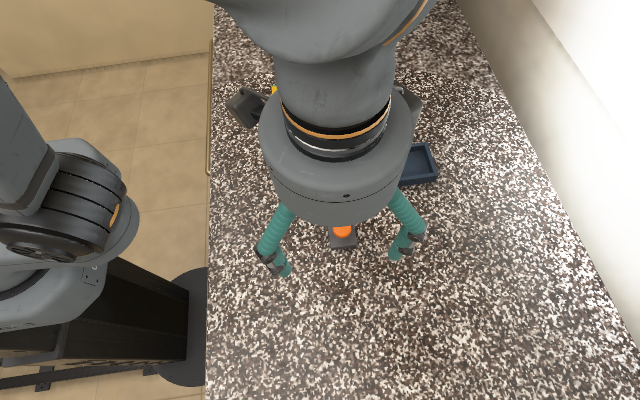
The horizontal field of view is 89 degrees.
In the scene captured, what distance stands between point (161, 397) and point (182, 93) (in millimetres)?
1733

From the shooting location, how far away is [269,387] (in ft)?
1.84

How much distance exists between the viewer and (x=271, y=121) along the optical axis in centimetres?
20.9

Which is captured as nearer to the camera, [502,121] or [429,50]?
[502,121]

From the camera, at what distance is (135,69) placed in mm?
2273

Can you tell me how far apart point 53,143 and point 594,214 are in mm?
1213

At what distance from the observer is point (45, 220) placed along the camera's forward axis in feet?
1.06

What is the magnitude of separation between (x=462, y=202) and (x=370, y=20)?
2.185 feet

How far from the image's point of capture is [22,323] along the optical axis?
455 mm

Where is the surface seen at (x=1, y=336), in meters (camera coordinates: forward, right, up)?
(0.551, -0.538, -0.231)

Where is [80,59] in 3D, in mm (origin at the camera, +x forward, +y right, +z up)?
(2225, -1632, 958)

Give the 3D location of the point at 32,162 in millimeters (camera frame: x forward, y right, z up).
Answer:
(291, -256, 33)

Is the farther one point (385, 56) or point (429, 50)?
point (429, 50)

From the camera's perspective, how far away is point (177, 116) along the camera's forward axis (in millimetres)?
2061

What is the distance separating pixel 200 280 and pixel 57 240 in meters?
1.06

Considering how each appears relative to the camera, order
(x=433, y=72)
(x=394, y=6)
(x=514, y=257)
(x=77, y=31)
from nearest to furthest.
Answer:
(x=394, y=6) → (x=514, y=257) → (x=433, y=72) → (x=77, y=31)

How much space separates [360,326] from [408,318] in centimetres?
8.9

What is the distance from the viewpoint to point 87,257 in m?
0.39

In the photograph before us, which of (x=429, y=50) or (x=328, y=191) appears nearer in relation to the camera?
(x=328, y=191)

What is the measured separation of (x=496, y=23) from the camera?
1141 millimetres

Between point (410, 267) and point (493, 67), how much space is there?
947 mm

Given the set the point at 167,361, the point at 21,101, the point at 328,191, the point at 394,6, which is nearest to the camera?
the point at 394,6

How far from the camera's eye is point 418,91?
0.84 meters
